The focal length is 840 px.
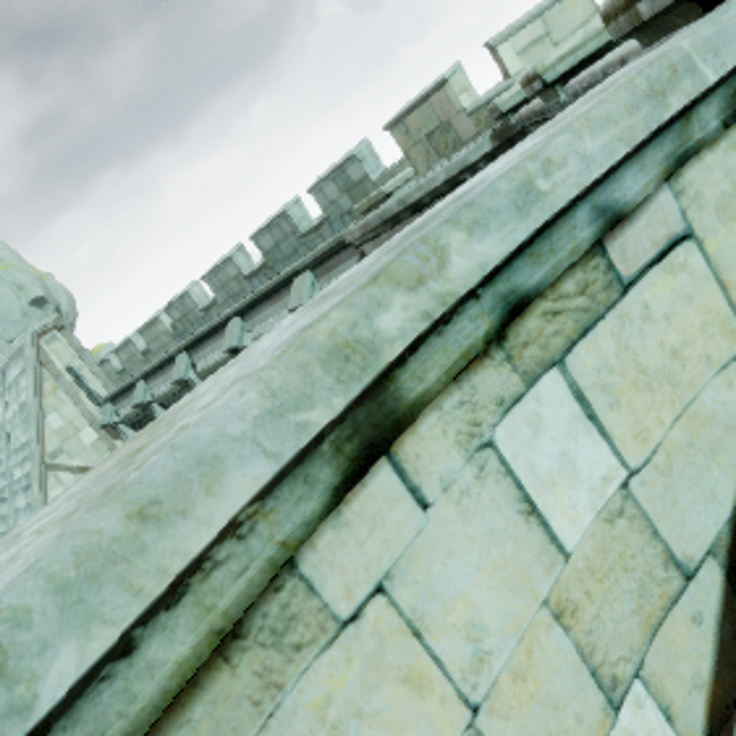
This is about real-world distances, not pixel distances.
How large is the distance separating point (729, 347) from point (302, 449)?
1.71m

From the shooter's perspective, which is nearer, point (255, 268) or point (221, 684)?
point (221, 684)

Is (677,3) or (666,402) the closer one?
(666,402)

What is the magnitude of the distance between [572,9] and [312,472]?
708 inches

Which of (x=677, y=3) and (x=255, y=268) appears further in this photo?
(x=255, y=268)

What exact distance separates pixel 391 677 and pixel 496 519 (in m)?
0.51

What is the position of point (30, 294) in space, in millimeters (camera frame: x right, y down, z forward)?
(-23594, -4677, 61423)

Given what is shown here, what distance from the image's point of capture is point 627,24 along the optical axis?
11.5 feet

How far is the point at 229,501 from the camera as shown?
1.41 metres

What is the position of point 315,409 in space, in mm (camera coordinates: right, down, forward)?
(-98, 89, 1611)

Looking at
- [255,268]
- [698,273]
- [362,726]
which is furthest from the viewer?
[255,268]

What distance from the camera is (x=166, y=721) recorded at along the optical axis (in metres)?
1.32

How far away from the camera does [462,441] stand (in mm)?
2023

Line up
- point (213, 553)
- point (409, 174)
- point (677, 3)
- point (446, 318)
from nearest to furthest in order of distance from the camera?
point (213, 553), point (446, 318), point (677, 3), point (409, 174)

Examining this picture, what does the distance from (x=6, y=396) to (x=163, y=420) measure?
34.1 meters

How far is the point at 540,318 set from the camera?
2.30 m

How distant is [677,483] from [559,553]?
1.86 feet

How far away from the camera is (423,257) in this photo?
1939 mm

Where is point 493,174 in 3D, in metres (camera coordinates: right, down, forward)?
(0.36, -0.54, 2.48)

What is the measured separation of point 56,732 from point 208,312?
29427 mm

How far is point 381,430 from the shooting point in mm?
1793

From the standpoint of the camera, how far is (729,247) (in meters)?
2.71

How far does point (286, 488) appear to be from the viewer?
5.20 ft
